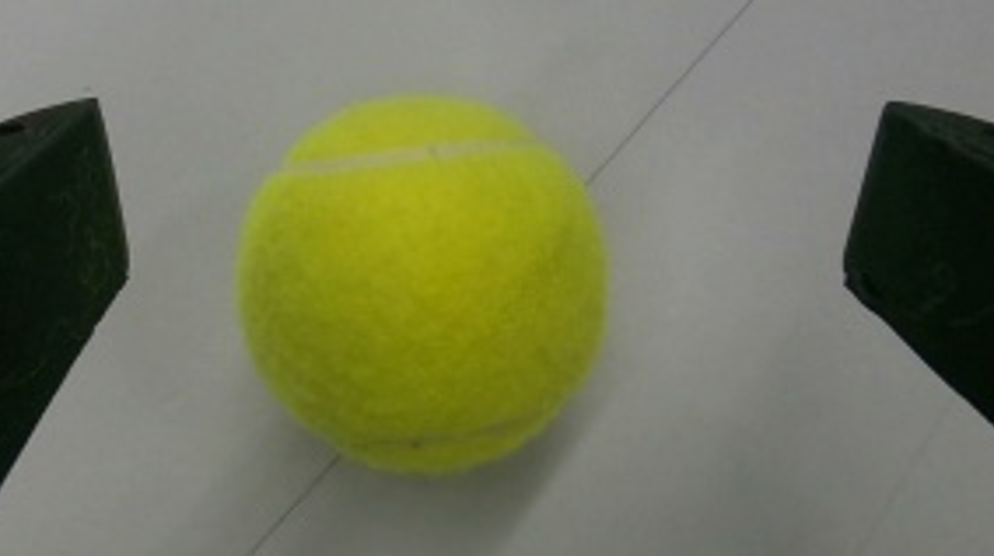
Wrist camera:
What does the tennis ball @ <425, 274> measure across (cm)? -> Around 5.9 cm across.
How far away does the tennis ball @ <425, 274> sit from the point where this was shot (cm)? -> I'd say 10.7 cm.
